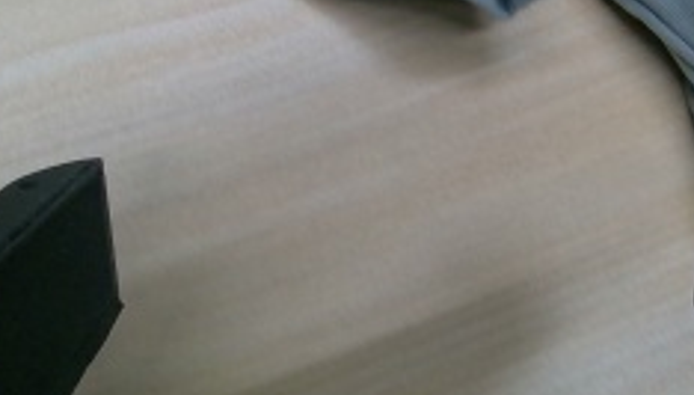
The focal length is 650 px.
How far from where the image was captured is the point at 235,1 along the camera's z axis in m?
0.13

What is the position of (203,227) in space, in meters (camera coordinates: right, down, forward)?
(-0.026, 0.005, 0.119)

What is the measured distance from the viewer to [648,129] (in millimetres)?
136

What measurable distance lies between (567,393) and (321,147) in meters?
0.07

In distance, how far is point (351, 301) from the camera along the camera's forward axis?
0.392 ft

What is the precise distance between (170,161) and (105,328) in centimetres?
4.2

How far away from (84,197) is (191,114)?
45 mm

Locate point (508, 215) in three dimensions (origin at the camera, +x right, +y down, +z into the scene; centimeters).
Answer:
(3.2, 0.3, 12.7)

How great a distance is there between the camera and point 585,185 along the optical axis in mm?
131

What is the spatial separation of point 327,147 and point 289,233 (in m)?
0.02

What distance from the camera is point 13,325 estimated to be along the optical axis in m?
0.07

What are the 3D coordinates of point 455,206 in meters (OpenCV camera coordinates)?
(0.021, 0.002, 0.126)

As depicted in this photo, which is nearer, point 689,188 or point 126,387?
point 126,387

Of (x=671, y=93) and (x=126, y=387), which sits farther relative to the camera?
(x=671, y=93)

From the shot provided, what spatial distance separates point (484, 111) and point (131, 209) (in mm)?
72

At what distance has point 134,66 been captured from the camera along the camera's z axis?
0.406 feet

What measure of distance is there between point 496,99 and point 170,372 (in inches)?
3.22

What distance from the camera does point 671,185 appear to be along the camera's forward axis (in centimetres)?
13.3

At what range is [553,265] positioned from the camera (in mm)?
126

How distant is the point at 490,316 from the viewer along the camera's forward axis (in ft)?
0.40
